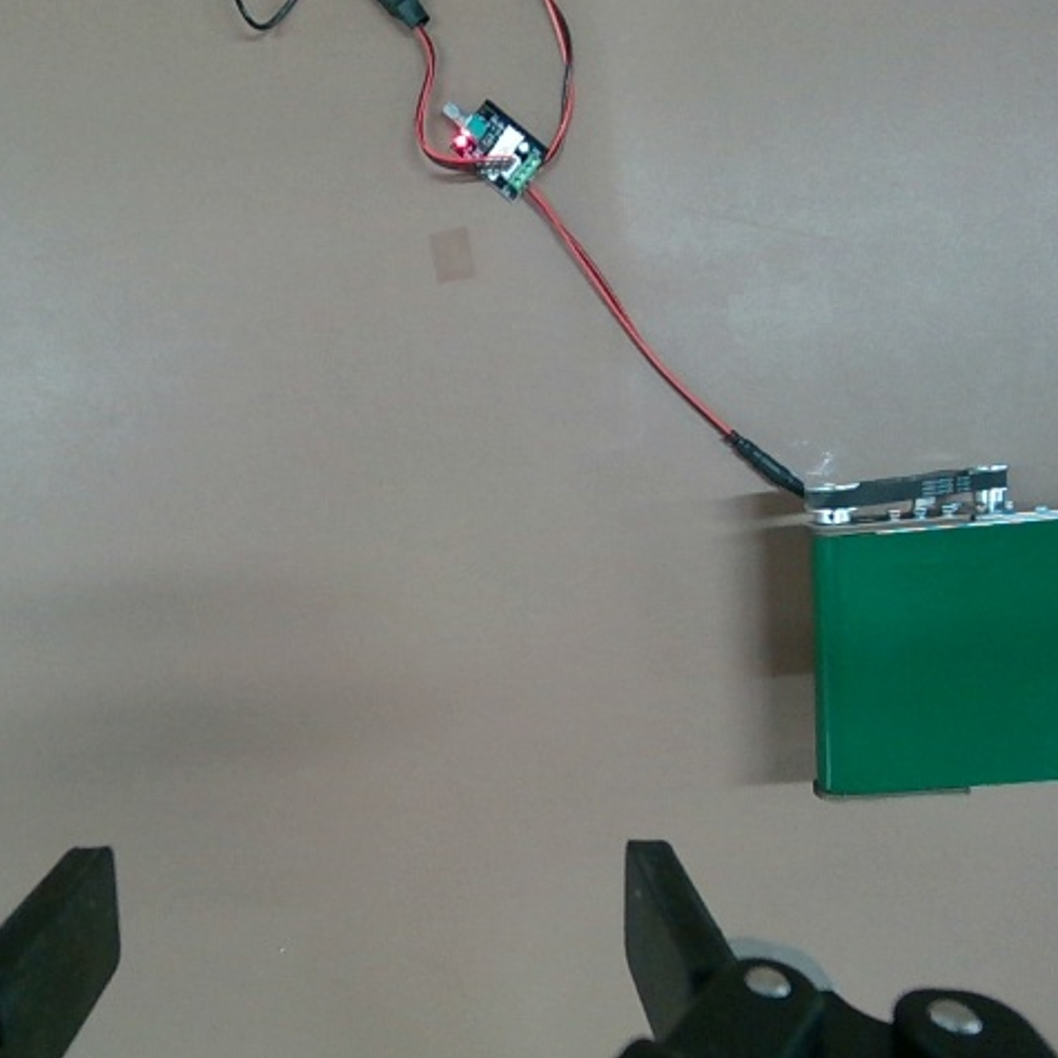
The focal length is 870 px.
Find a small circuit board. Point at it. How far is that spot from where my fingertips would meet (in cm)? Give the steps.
Where the fingertips would meet: at (376, 864), depth: about 16.4 cm
Small circuit board: at (491, 132), depth: about 50.1 cm
Ahead = object depth - fingertip depth = 50.1 - 16.4 = 33.7 cm
Right of the fingertips: about 4.6 cm
Down from the fingertips: about -29.8 cm
Straight-line distance = sqrt(ahead^2 + right^2 + down^2) = sqrt(33.7^2 + 4.6^2 + (-29.8)^2) = 45.2 cm
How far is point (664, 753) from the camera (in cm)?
55.5
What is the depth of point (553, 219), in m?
0.513
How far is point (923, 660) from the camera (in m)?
0.471
